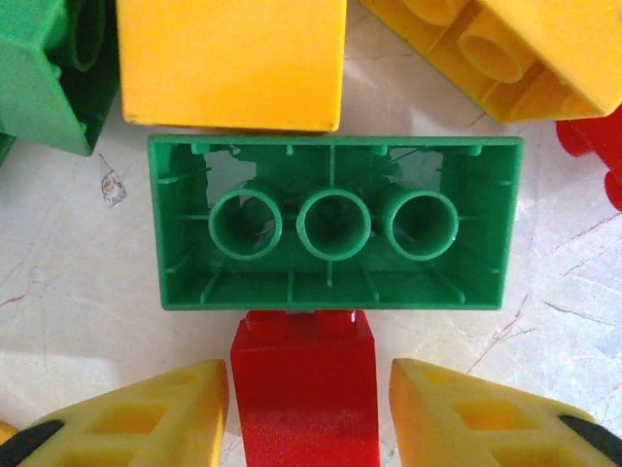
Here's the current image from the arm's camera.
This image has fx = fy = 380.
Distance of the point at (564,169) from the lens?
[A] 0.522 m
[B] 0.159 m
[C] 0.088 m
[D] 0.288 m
C

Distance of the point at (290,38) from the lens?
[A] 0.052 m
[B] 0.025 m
A

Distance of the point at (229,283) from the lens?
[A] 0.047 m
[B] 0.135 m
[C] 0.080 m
C

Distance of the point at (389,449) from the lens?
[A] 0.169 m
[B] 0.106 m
B

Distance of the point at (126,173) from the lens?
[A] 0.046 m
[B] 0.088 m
B

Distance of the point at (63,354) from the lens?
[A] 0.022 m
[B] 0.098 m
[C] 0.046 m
B

